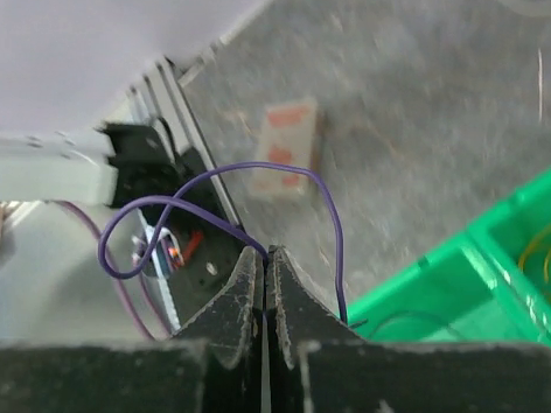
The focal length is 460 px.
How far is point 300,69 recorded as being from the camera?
1.847 feet

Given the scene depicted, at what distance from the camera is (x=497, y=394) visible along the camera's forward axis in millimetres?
32

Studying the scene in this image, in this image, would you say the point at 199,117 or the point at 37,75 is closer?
the point at 199,117

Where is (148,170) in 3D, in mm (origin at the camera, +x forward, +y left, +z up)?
(437, 122, 34)

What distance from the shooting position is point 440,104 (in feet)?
1.453

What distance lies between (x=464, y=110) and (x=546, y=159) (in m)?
0.088

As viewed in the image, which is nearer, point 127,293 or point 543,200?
point 543,200

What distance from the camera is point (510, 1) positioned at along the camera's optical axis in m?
0.443

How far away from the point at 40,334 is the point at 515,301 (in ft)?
2.029

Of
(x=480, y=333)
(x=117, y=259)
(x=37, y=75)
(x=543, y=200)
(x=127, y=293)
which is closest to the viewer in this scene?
(x=543, y=200)

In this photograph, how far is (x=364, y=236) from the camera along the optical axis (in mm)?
435

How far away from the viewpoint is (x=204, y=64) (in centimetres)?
67.2

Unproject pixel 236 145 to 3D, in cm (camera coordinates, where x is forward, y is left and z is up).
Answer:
(57.4, 4.9, 7.7)

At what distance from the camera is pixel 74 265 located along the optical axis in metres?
0.662

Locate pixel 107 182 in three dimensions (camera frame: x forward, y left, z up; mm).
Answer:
(424, 157, 22)

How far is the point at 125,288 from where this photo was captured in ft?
1.909

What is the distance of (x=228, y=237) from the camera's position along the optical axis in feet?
1.676

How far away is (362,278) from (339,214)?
0.234 ft

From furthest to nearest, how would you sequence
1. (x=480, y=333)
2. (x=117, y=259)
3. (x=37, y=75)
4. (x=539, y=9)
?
(x=37, y=75)
(x=117, y=259)
(x=539, y=9)
(x=480, y=333)

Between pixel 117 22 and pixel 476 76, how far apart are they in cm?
50.7

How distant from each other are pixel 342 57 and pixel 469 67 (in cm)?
14.9

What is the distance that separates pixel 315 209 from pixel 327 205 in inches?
0.54

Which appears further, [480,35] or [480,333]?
[480,35]
